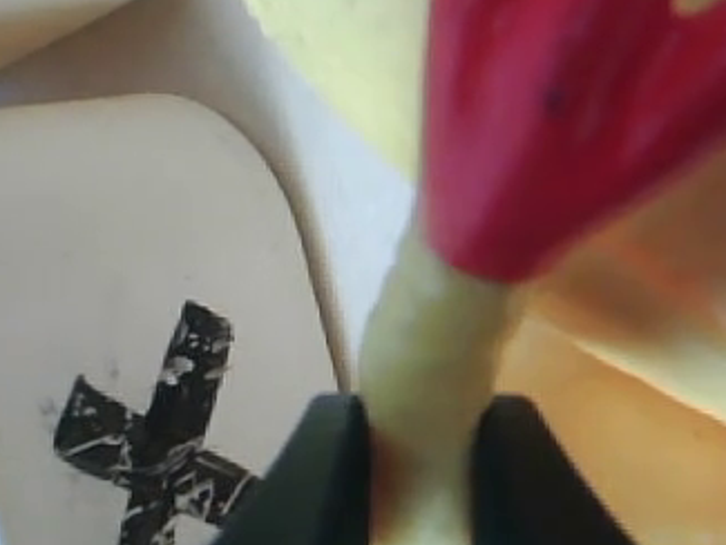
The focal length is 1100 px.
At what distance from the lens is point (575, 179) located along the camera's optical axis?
0.257 ft

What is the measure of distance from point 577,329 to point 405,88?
35 millimetres

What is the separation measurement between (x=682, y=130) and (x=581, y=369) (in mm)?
79

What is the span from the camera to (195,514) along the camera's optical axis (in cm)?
23.7

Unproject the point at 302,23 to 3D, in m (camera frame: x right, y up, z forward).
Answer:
(-0.007, 0.030, 0.129)

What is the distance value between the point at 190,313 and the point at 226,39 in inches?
3.02

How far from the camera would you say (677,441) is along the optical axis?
0.14 m

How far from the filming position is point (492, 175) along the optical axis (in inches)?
3.14

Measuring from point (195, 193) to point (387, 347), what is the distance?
0.521ft

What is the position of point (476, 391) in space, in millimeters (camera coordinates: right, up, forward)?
(11, -11, 103)

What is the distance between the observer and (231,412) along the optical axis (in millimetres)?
246

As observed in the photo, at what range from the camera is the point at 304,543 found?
0.286 ft

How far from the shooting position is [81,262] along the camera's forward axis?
0.23 m

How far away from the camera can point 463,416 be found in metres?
0.10

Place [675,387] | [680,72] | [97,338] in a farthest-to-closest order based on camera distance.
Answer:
[97,338], [675,387], [680,72]

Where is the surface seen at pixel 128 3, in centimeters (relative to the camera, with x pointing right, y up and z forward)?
(-6.3, 7.3, 29.5)

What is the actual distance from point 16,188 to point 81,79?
4.20 inches

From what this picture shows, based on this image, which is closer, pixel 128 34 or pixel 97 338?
pixel 97 338

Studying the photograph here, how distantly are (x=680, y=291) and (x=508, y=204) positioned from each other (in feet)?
0.14

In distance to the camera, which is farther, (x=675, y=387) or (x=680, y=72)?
(x=675, y=387)

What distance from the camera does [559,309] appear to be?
0.414 feet

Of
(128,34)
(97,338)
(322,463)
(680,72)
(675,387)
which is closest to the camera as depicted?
(680,72)

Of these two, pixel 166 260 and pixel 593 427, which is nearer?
pixel 593 427
